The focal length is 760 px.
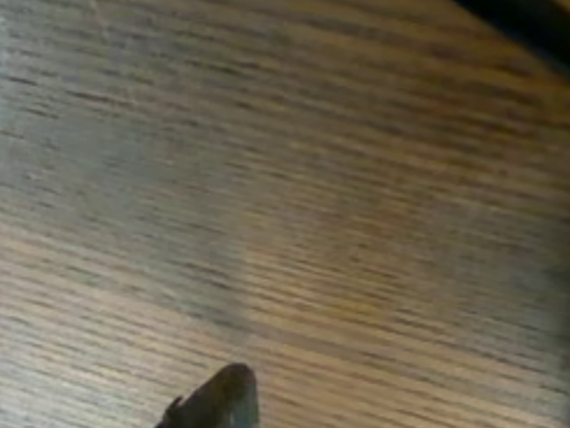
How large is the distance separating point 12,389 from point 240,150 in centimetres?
6.9

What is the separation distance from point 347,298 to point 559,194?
32mm

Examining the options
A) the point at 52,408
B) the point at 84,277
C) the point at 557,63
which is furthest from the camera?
the point at 52,408

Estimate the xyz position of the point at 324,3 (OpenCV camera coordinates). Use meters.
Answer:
(0.004, -0.022, 0.078)

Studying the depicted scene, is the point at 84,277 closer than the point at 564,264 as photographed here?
No

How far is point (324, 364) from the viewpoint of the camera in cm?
10.8

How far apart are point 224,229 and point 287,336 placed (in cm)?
1.8

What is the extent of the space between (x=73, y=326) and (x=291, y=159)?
0.05 metres

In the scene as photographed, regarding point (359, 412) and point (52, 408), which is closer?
point (359, 412)

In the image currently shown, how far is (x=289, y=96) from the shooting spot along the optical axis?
3.39 inches

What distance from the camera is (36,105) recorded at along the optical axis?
10.1cm

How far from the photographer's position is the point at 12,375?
0.445ft

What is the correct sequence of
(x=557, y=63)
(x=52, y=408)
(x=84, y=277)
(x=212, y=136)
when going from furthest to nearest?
1. (x=52, y=408)
2. (x=84, y=277)
3. (x=212, y=136)
4. (x=557, y=63)

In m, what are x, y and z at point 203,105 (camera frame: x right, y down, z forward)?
(-0.009, -0.013, 0.091)

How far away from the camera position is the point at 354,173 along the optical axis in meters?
0.09

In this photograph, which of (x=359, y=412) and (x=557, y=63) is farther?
(x=359, y=412)

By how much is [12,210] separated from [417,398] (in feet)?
0.20

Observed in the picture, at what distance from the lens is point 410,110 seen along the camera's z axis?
0.266 ft

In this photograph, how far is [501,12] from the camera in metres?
0.07

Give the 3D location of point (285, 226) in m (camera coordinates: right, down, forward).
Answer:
(0.000, 0.001, 0.097)

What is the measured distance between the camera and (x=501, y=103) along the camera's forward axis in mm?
77

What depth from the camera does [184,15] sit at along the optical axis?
85 millimetres

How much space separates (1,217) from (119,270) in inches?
0.73
